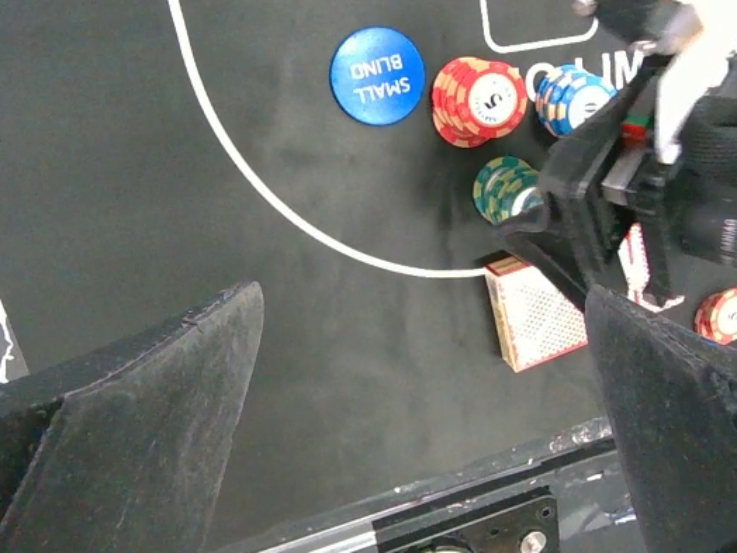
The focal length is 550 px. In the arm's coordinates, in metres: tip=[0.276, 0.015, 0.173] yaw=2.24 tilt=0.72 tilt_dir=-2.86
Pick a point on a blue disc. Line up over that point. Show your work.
Blue disc: at (376, 65)
Where the gripper would land: (334, 202)
Gap right in the image: about 0.022 m
Gap up in the image: about 0.070 m
Image right, in the arm's axes = (cos(yaw), sin(yaw)) = (cos(2.24), sin(2.24)) = (-0.620, 0.784)
Image up, in the arm's axes = (-sin(yaw), cos(yaw)) = (-0.784, -0.620)
Move = gap right * image right + gap up * image up = 0.022 * (-0.620, 0.784) + 0.070 * (-0.784, -0.620) = (-0.069, -0.026) m
Target = tip + move = (0.276, 0.015) + (-0.069, -0.026) = (0.207, -0.011) m
Length of the move = sqrt((-0.069)^2 + (-0.026)^2) = 0.074 m
Already lined up (within 0.02 m)? 0.074 >= 0.02, so no
